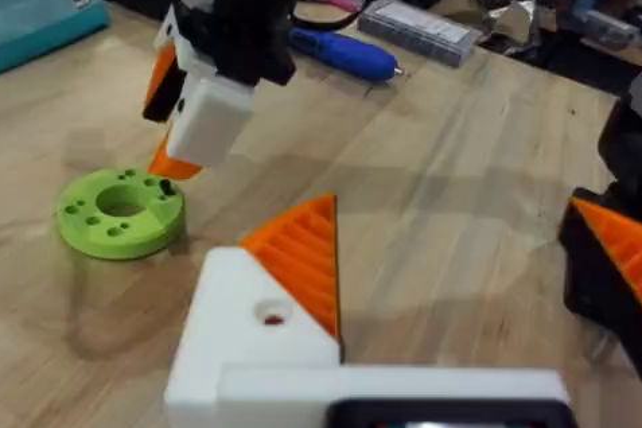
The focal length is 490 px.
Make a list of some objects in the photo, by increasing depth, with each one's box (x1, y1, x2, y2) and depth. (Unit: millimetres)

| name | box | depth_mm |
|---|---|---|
| green plastic ring | [57, 168, 184, 260] | 384 |
| blue electric screwdriver | [289, 28, 402, 82] | 655 |

